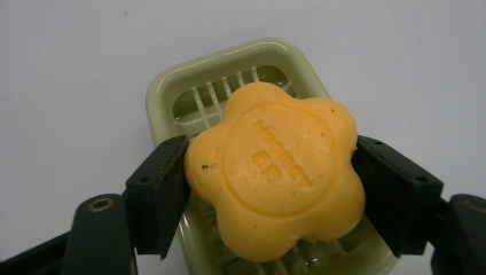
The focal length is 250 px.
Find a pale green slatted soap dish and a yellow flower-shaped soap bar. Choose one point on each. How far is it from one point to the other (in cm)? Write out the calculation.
Pale green slatted soap dish: at (189, 92), depth ≈ 13.2 cm
Yellow flower-shaped soap bar: at (271, 172), depth ≈ 7.1 cm
Gap in the image plane ≈ 5.0 cm
Depth gap = 13.2 - 7.1 = 6.1 cm
Total distance = √(gap in the image plane² + depth gap²) = √(5.0² + 6.1²) = 7.9 cm
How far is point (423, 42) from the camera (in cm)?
16.7
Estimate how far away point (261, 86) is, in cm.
8.5
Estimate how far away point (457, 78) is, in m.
0.156
